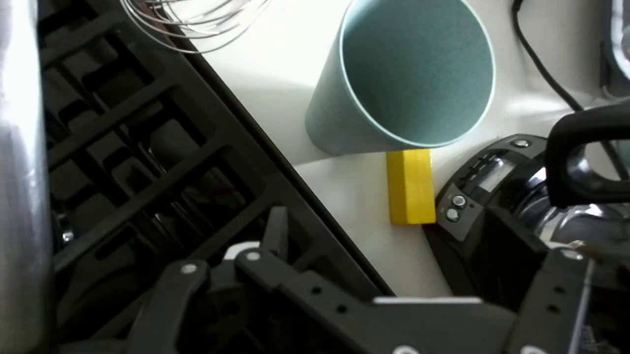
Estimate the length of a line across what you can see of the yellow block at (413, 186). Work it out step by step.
True size ~ 3.7 cm
Endpoints: (387, 188), (433, 186)
Apparent size = sqrt((433 - 387)**2 + (188 - 186)**2) = 46 px
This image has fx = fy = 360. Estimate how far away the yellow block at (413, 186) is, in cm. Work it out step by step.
Distance = focal length * true size / apparent size = 360 * 3.7 / 46 = 29.0 cm
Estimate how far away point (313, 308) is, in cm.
8.5
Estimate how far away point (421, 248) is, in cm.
31.8
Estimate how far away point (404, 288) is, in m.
0.311
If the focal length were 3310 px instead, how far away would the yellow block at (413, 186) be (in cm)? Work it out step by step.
Distance = focal length * true size / apparent size = 3310 * 3.7 / 46 = 266.2 cm
